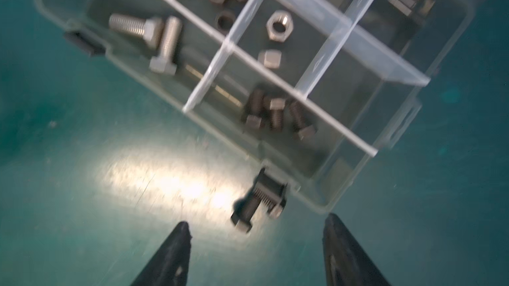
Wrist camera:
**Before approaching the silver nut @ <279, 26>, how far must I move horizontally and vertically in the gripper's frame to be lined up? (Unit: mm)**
right: 32 mm, up: 62 mm

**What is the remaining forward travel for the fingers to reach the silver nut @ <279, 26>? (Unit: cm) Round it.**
17 cm

